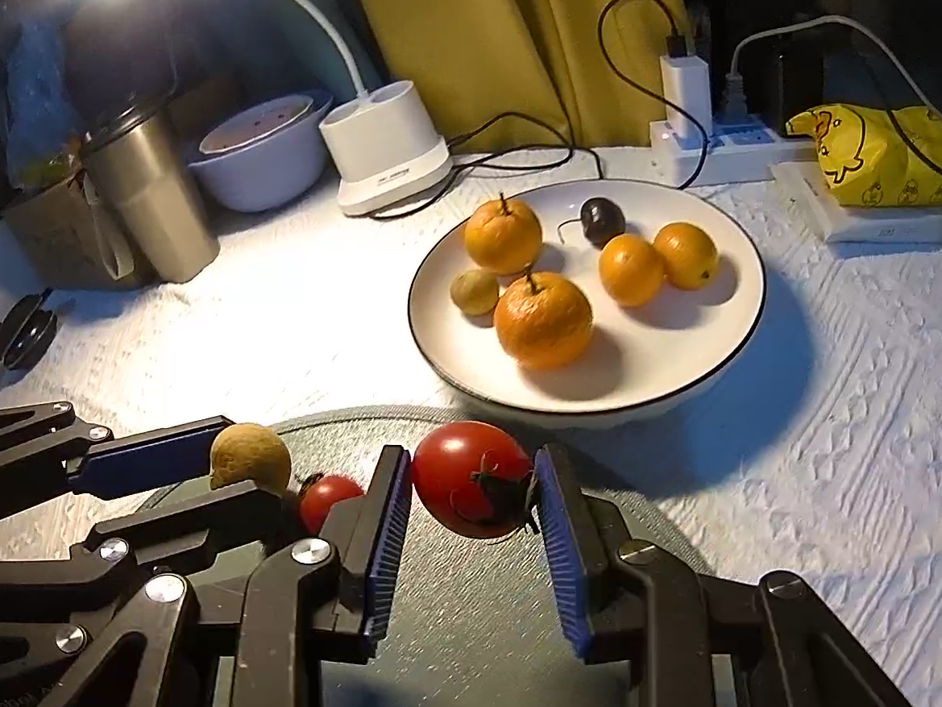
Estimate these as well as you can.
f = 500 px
> gripper aperture needed for the large orange at x=543, y=319?
A: 29 millimetres
B: 61 millimetres
C: 42 millimetres
C
> What's the camera depth reading for the white plate?
A: 216 millimetres
B: 101 millimetres
A
